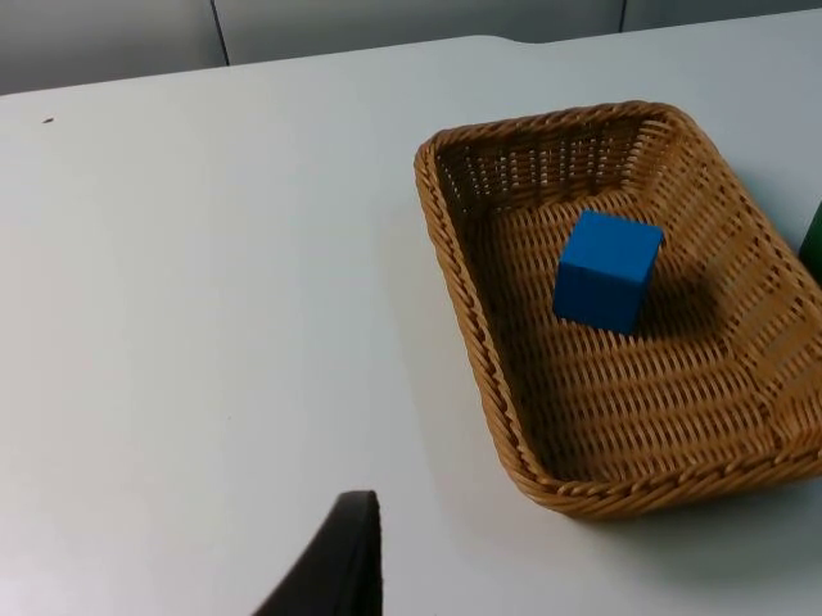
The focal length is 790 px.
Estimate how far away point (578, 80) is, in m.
0.716
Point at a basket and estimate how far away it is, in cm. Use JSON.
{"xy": [698, 407], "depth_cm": 46.6}
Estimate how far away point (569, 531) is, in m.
0.429
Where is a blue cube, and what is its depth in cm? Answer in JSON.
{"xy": [606, 262], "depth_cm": 47.1}
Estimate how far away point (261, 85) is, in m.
0.744
